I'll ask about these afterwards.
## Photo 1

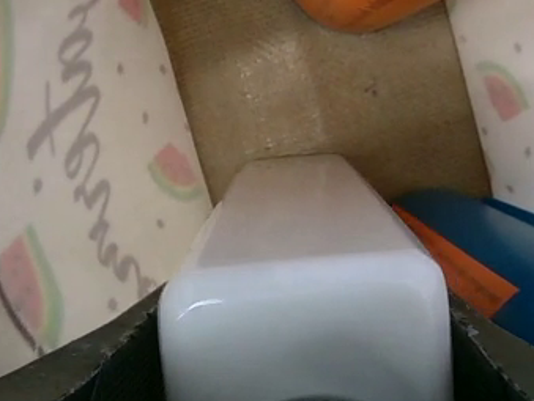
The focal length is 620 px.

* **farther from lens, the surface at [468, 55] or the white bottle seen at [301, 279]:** the surface at [468, 55]
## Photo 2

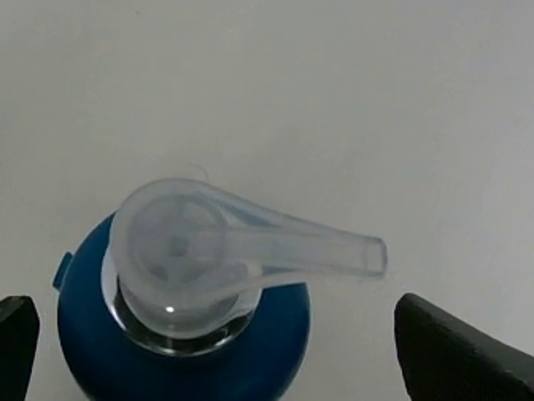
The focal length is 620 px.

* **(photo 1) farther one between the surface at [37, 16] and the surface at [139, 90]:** the surface at [139, 90]
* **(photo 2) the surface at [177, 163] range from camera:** 29cm
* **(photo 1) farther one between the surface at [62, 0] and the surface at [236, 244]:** the surface at [62, 0]
